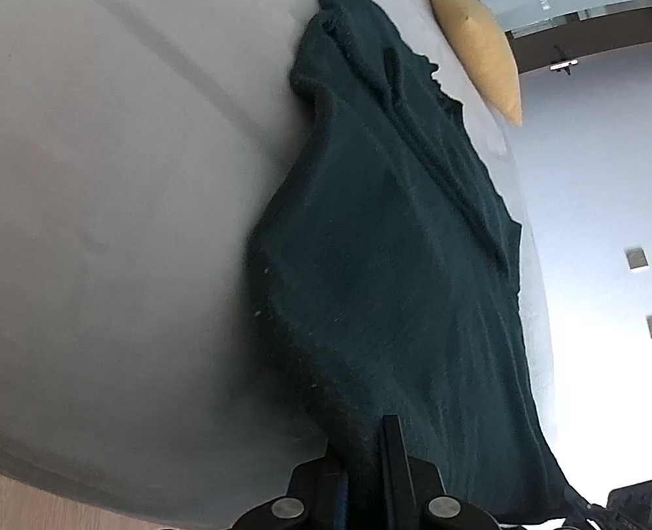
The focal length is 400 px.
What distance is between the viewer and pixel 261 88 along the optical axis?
21.2 centimetres

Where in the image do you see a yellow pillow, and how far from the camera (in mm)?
(479, 37), 876 mm

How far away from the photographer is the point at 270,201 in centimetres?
19.4

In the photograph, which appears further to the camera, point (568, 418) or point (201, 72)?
point (568, 418)

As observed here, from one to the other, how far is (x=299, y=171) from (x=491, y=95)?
3.543 ft

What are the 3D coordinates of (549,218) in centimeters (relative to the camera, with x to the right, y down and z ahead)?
(122.5, -29.7, 199.3)

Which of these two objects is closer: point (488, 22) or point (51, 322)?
point (51, 322)

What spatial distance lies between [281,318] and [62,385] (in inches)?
3.46

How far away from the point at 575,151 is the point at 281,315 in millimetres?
2511

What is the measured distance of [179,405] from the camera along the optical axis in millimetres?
131

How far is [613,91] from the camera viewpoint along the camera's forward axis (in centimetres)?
199.3

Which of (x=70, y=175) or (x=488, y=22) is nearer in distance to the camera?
(x=70, y=175)

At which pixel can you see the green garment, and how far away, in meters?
(397, 269), 0.261 meters

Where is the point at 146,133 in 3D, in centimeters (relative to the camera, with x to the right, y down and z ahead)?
(-7.2, -5.4, 14.5)

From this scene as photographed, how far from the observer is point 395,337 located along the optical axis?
0.784 ft

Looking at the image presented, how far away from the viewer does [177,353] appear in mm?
135

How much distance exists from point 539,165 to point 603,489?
6.017 feet

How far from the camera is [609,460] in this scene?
1304 mm

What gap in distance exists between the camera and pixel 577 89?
85.44 inches
